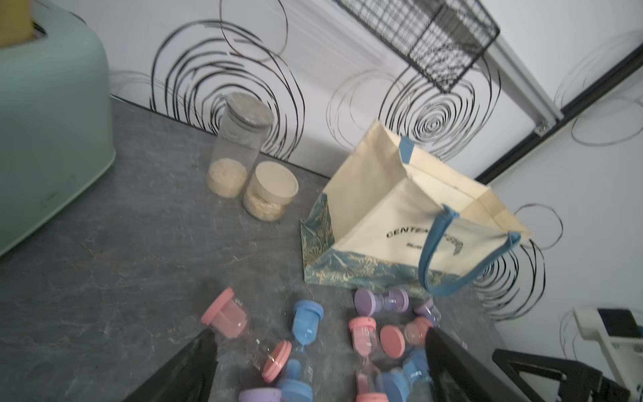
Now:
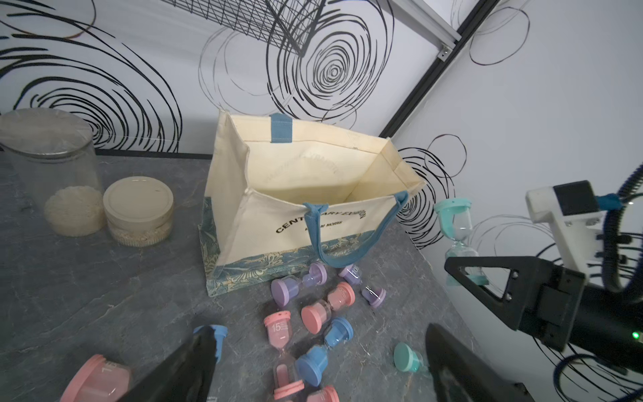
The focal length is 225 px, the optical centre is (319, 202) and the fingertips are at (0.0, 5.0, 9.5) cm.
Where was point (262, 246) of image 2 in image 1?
[369, 245]
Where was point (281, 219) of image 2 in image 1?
[398, 223]
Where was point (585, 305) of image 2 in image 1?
out of view
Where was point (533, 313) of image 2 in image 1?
out of view
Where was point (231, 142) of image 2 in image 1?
[374, 146]
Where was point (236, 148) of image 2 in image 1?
[383, 150]
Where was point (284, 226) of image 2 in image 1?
[394, 232]
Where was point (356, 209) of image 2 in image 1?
[463, 237]
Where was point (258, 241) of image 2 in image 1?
[370, 238]
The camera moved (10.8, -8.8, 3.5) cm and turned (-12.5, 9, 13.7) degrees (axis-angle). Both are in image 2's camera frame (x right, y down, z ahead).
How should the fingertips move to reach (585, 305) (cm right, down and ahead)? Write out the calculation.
Match in image 1: out of view, so can't triangulate
Estimated depth ~ 19.5 cm
Right of the camera ~ 23.2 cm
Down from the camera ~ 8.3 cm
Offset = (right, down, depth) - fingertips = (23.2, 8.3, 19.5) - (0.0, 5.0, 9.5) = (23.2, 3.3, 10.0) cm
Between the fingers? no
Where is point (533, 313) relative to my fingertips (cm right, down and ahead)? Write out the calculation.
Match in image 1: out of view, so can't triangulate
Estimated depth ~ 20.4 cm
Right of the camera ~ 19.6 cm
Down from the camera ~ 9.4 cm
Offset = (right, down, depth) - fingertips = (19.6, 9.4, 20.4) - (0.0, 5.0, 9.5) = (19.6, 4.4, 10.9) cm
Between the fingers? no
